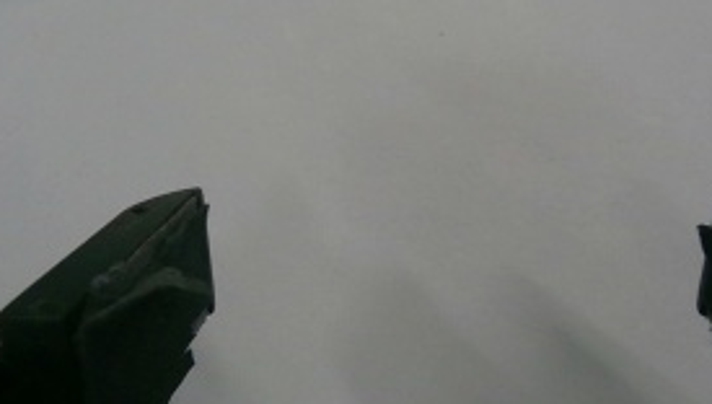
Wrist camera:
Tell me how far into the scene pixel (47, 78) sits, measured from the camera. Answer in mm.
Its depth is about 184 mm.
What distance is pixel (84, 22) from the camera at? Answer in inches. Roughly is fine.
Depth: 8 in.
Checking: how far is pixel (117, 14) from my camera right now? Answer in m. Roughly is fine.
0.20 m.
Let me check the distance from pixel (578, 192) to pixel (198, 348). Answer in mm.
Somewhere around 102 mm.
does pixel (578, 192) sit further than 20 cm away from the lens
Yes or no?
no
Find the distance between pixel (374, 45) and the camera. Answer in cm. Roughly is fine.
18 cm, roughly.
